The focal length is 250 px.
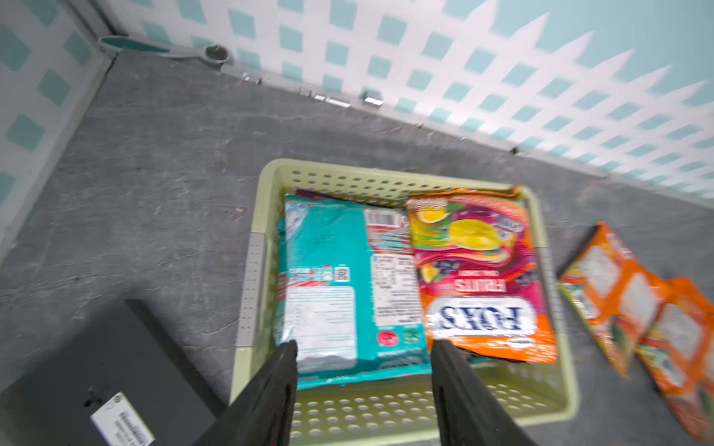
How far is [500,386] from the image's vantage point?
0.269 metres

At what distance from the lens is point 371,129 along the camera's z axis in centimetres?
35.9

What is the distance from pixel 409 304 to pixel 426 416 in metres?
0.084

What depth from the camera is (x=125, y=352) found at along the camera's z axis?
207 millimetres

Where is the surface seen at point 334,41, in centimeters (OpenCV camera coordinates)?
(-3.3, -21.0, 32.1)

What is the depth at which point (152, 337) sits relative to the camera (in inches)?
8.43

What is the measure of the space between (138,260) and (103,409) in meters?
0.116

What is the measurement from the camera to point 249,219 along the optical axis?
11.22 inches

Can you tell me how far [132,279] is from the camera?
0.800 feet

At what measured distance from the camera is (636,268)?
0.381 m

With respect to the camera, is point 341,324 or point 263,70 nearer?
point 341,324

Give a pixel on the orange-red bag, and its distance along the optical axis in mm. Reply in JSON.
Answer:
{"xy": [482, 270], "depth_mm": 240}

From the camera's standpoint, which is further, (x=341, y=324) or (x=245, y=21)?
(x=245, y=21)

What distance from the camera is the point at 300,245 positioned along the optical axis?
0.729 feet

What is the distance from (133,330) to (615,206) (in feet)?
2.250

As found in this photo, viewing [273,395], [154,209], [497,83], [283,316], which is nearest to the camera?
[273,395]

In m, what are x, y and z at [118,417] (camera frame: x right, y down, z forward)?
(-0.190, 0.148, 0.196)

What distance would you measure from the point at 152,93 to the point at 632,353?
2.275ft
